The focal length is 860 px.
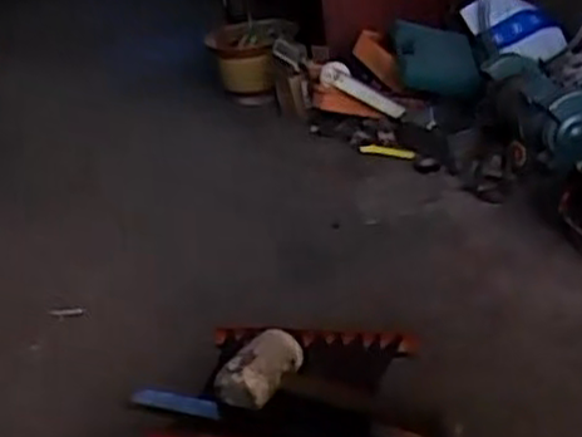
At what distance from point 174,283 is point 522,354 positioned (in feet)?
2.03

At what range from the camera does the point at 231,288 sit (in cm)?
149.0

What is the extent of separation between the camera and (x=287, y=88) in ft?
6.77

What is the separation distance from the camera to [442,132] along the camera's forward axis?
1.74 metres

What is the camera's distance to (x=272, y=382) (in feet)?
3.33

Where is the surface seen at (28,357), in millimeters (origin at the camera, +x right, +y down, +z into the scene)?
(-453, 240, 1557)

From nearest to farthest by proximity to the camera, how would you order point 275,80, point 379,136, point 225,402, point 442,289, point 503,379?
point 225,402
point 503,379
point 442,289
point 379,136
point 275,80

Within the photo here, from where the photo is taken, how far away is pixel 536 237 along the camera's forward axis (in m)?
1.51

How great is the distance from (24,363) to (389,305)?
2.138ft

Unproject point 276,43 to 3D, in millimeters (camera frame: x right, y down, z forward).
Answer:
(-34, -421, 2080)

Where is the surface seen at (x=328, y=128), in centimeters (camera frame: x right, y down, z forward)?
(8.7, -21.0, 202.2)

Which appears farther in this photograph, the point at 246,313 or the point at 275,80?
the point at 275,80

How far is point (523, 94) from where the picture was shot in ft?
5.11

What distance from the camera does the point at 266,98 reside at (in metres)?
2.14

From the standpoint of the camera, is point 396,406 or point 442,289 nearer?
point 396,406

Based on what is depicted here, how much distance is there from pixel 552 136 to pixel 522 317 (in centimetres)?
37.5

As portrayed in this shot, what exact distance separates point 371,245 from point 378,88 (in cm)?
53.0

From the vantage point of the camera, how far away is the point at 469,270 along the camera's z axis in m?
1.44

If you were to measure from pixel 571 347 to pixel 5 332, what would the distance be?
0.96 m

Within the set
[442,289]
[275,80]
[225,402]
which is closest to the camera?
[225,402]

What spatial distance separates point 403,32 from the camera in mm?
1750

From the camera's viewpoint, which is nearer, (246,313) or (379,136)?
(246,313)

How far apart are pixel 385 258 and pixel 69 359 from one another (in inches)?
22.90
